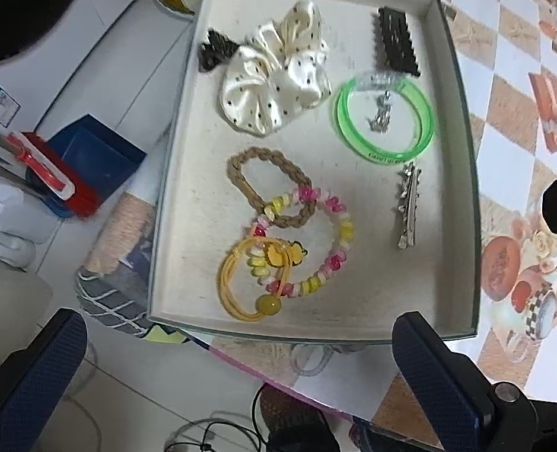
Q: Where along the depth axis is pixel (302, 265), counting from the camera?
A: 19 in
B: 10 in
C: 5 in
A: B: 10 in
Q: Where along the depth axis is pixel (278, 396), counting from the camera?
A: 29 in
B: 20 in
C: 14 in
D: 10 in
A: A: 29 in
Q: Where along the depth axis is pixel (265, 222), counting from the camera?
A: 9 in
B: 3 in
C: 5 in
A: A: 9 in
Q: Where along the depth axis is pixel (62, 258), counting from the camera?
A: 63 in
B: 31 in
A: B: 31 in
